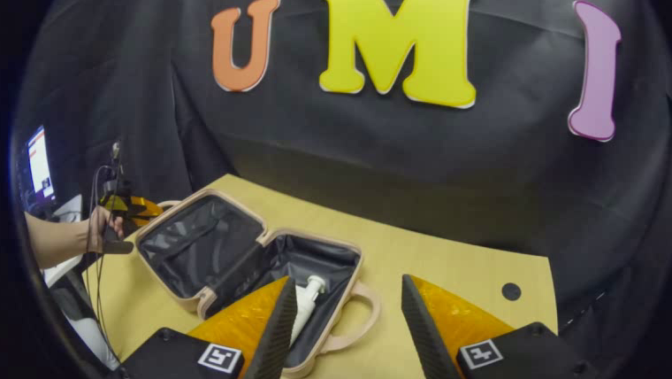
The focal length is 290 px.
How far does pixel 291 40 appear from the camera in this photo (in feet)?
2.051

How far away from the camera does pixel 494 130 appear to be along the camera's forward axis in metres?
0.525

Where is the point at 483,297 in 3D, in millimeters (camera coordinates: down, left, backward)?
(251, -301, -505)

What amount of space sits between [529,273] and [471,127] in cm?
41.4

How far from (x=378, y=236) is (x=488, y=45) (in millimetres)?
559

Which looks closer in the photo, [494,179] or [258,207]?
[494,179]

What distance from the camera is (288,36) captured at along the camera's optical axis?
0.623m

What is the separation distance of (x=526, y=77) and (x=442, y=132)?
0.752 ft

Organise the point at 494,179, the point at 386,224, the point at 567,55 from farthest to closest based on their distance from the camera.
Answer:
the point at 386,224, the point at 494,179, the point at 567,55

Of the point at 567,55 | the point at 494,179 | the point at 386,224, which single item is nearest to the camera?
the point at 567,55

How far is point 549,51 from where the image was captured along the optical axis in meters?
0.380

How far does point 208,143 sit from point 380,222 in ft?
2.261

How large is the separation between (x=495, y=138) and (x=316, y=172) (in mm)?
472

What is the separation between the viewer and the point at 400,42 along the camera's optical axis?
1.702 ft

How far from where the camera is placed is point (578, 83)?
0.377 meters

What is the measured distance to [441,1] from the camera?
43.2 cm

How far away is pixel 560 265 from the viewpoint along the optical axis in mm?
586

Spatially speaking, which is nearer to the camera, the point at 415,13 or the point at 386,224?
the point at 415,13

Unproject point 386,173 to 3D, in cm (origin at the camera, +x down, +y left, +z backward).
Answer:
(-4.7, -12.4, -70.1)

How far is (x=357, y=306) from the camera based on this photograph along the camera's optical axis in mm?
514

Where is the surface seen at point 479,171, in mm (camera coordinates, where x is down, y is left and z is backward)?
(-46, -318, -588)

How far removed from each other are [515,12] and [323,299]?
71.5 centimetres

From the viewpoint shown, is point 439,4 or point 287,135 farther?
point 287,135
